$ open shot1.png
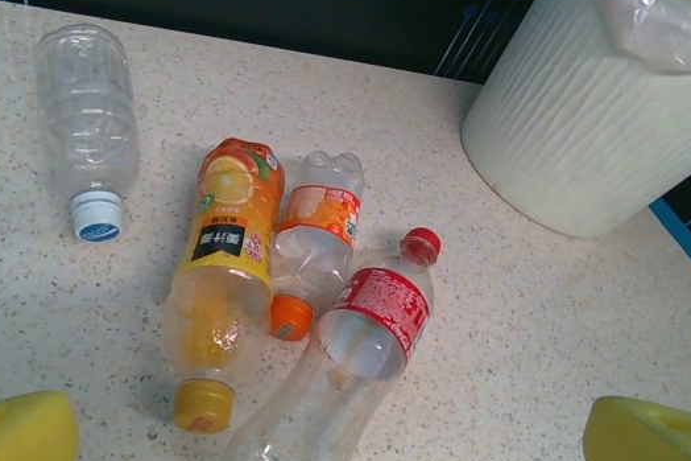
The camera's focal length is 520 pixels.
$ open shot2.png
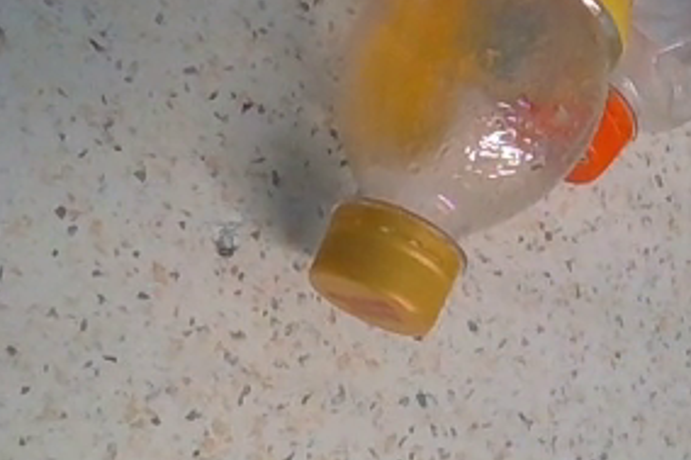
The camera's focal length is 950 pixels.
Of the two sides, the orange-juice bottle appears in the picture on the right.
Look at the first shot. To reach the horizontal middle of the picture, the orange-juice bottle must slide right.
